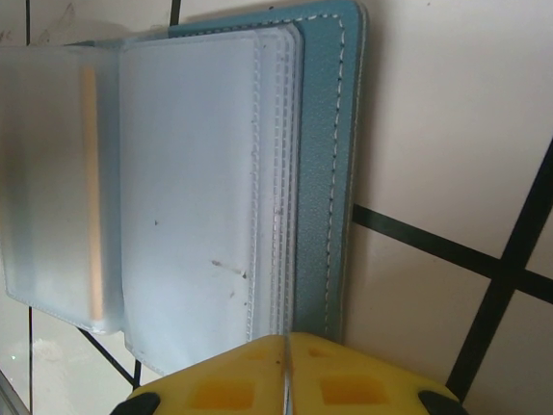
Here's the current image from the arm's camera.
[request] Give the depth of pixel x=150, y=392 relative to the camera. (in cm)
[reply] 6.4 cm.
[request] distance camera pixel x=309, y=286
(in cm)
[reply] 8.3 cm.
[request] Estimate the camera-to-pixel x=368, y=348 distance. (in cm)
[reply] 8.4 cm.
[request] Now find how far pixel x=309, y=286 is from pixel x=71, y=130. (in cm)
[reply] 8.9 cm.
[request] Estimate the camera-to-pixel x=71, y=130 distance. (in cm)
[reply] 11.8 cm.
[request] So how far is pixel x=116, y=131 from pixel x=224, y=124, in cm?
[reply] 4.7 cm.
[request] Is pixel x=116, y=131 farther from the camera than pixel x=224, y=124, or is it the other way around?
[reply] Pixel x=116, y=131.
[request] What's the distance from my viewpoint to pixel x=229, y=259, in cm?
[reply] 9.0 cm.
